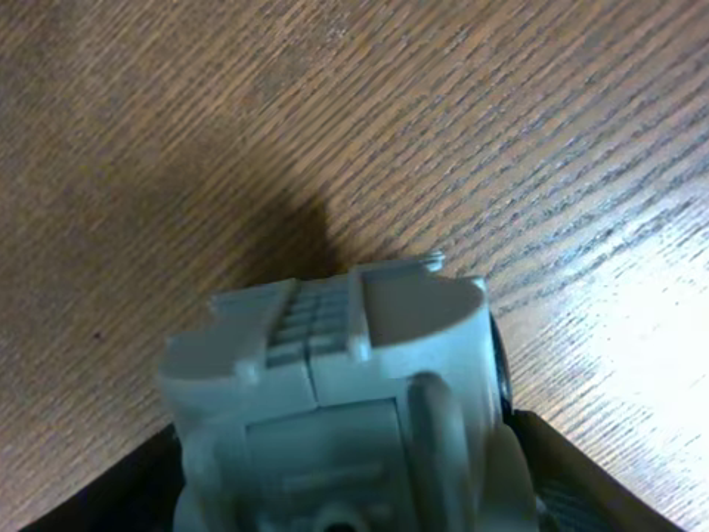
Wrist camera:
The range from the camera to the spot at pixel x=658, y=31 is 11 cm.
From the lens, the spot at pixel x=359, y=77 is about 11 cm away.
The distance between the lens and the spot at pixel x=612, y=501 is 6 cm.
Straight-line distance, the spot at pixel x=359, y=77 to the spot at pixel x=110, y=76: 6 cm.
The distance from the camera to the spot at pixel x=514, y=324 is 12 cm.
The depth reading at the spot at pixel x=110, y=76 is 11 cm.
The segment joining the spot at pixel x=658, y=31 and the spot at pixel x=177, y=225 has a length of 12 cm.
